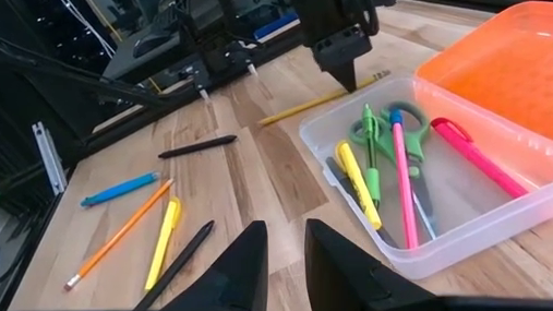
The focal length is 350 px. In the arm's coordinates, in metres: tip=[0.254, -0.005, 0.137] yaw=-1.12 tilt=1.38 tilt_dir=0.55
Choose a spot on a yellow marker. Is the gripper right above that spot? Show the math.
Yellow marker: at (358, 183)
Where the gripper would land: below the image
Error right in the image ≈ 0.031 m
Error up in the image ≈ 0.172 m
Image right, in the arm's axes = (cos(yaw), sin(yaw)) = (cos(-1.12), sin(-1.12)) = (0.436, -0.900)
Image up, in the arm's axes = (-sin(yaw), cos(yaw)) = (0.900, 0.436)
Move = error right × image right + error up × image up = 0.031 × (0.436, -0.900) + 0.172 × (0.900, 0.436) = (0.168, 0.047) m
Goal = tip + move = (0.254, -0.005) + (0.168, 0.047) = (0.422, 0.042) m
Length of the move = √(0.168² + 0.047²) = 0.174 m
Lined up (within 0.02 m)? 0.174 ≥ 0.02, so no
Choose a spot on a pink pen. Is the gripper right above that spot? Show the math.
Pink pen: at (404, 178)
Where the gripper would land: below the image
Error right in the image ≈ 0.066 m
Error up in the image ≈ 0.159 m
Image right, in the arm's axes = (cos(yaw), sin(yaw)) = (cos(-1.12), sin(-1.12)) = (0.436, -0.900)
Image up, in the arm's axes = (-sin(yaw), cos(yaw)) = (0.900, 0.436)
Move = error right × image right + error up × image up = 0.066 × (0.436, -0.900) + 0.159 × (0.900, 0.436) = (0.172, 0.010) m
Goal = tip + move = (0.254, -0.005) + (0.172, 0.010) = (0.426, 0.005) m
Length of the move = √(0.172² + 0.010²) = 0.172 m
Lined up (within 0.02 m)? 0.172 ≥ 0.02, so no
